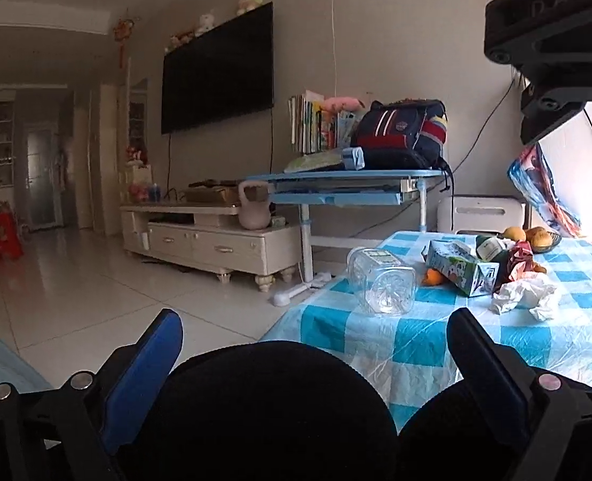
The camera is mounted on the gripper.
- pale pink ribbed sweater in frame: no
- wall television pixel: (218, 70)
